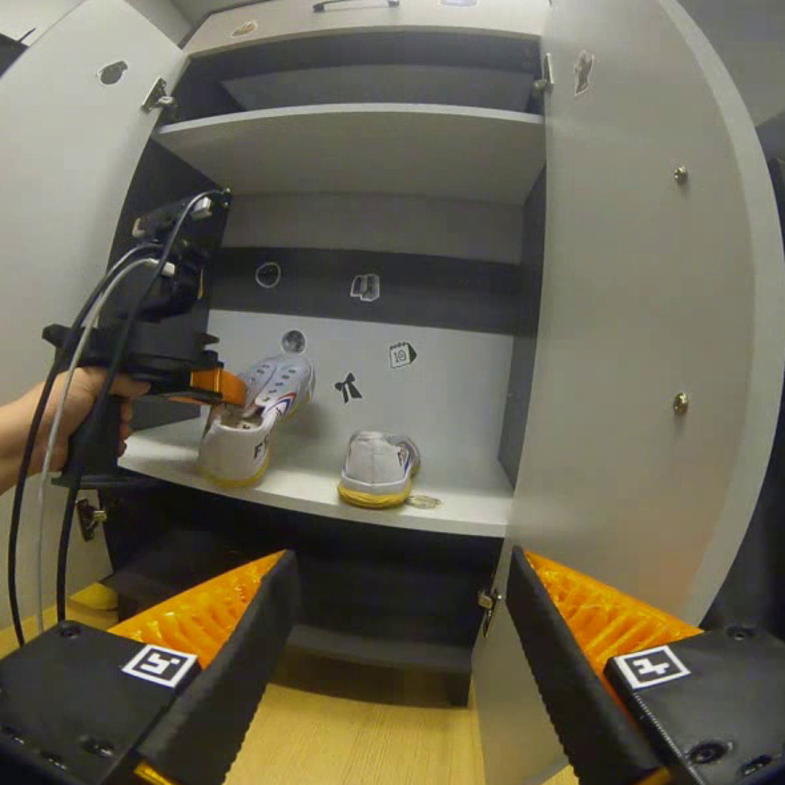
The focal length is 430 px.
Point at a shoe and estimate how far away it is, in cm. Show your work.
Location: (383, 459)
Endpoints: (346, 461), (411, 479)
Size in the image = √((411 - 346)² + (479 - 461)²) = 67 px
True size ≈ 6.2 cm
Distance from the camera = focal length × true size / size in the image = 430 × 6.2 / 67 = 39.8 cm
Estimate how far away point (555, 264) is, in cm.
31.0
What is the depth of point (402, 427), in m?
0.64
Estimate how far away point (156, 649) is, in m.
0.06
